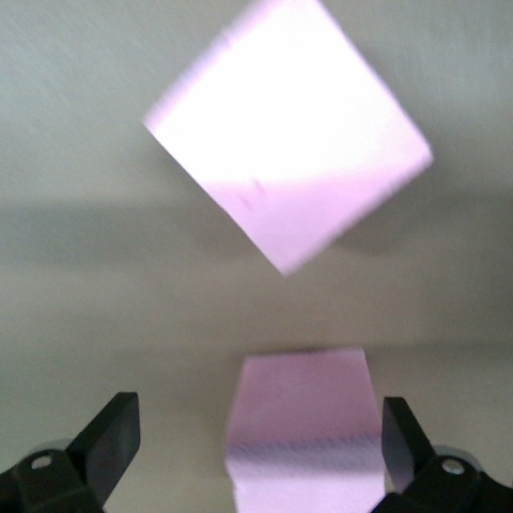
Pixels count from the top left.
(1) how far left right up down to get on the pink block located at (282, 123)
[meters]
Solution: 0.01 m to the right, 0.10 m up
